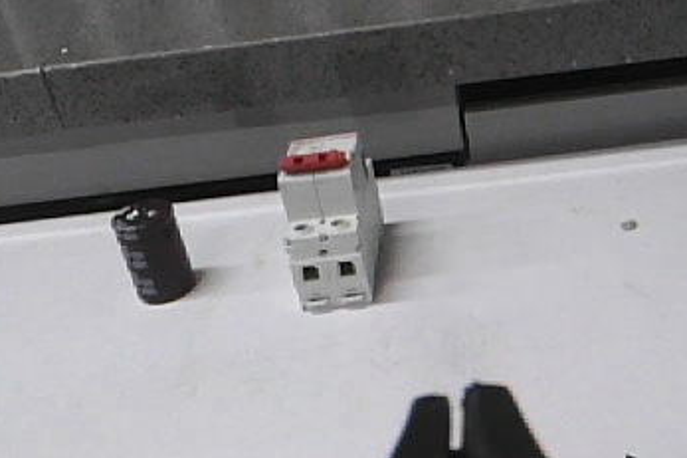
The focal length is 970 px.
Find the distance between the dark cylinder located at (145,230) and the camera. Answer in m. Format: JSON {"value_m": 0.482}
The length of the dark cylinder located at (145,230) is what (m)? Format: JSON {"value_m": 0.053}
